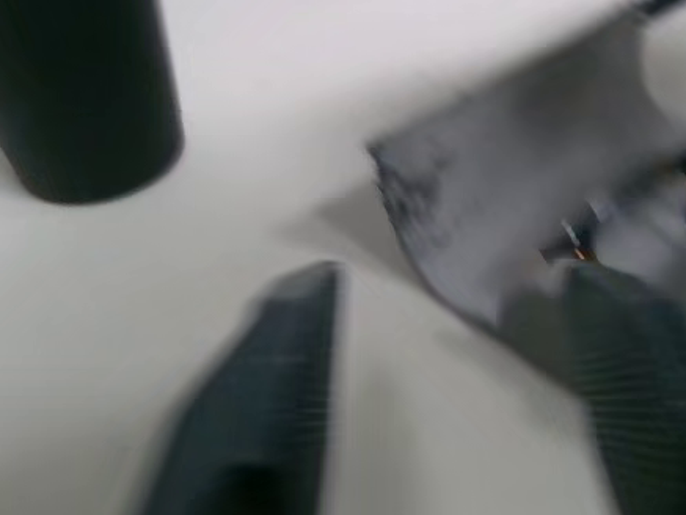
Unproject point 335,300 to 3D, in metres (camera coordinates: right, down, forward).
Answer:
(-0.001, 0.007, 0.098)

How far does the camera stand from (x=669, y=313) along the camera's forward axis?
7.8cm

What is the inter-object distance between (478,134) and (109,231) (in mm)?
127

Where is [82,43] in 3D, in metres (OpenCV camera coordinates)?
(-0.076, -0.063, 0.184)

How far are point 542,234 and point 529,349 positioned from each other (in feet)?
0.163

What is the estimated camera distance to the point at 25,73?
0.186 meters

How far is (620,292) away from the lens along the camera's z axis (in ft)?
0.276

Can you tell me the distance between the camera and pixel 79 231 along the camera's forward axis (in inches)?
8.51

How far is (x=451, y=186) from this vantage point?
19.7cm

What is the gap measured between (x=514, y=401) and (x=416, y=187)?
6.9cm

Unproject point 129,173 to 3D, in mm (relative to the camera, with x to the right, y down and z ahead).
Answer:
(-74, -29, 222)

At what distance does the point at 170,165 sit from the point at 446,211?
10.7cm

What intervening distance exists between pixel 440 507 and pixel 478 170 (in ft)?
0.356

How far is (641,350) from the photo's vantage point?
72 mm

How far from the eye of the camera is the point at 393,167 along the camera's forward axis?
0.594 feet

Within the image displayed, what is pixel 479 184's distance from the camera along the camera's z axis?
0.668 ft

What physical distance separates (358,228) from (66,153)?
99mm

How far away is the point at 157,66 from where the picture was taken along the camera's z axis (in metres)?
0.212
